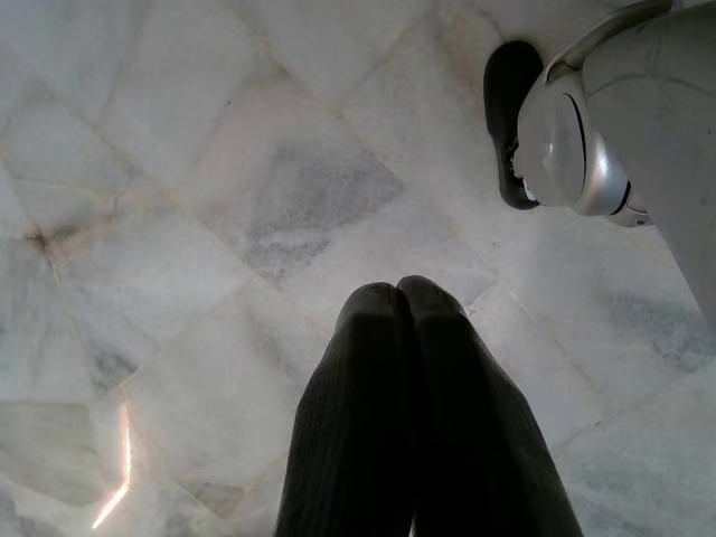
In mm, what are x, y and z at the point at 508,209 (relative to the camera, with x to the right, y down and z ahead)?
(203, -75, 617)

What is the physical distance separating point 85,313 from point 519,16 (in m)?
0.817

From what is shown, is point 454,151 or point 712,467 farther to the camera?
point 712,467

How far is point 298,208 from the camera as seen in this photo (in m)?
0.659

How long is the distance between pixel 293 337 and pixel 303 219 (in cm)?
19.7

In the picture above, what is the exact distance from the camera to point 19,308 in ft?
2.665

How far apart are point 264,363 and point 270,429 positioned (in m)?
0.137

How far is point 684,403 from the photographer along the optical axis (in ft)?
2.182

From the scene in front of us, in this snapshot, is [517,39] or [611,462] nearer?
[517,39]

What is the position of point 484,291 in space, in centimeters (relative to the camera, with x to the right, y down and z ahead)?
(18.2, 3.9, 65.8)

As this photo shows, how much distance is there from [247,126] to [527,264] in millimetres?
439

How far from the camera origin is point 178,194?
682mm

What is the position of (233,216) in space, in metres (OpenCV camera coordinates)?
(-0.191, -0.073, 0.679)

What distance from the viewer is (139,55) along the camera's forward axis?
0.627 m

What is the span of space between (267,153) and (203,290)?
25.0cm

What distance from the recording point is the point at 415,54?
0.573 m

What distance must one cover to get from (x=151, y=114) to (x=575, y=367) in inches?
28.65

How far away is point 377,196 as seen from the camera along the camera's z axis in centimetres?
63.6

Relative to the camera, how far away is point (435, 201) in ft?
2.058

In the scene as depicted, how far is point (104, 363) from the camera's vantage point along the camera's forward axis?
0.821 metres
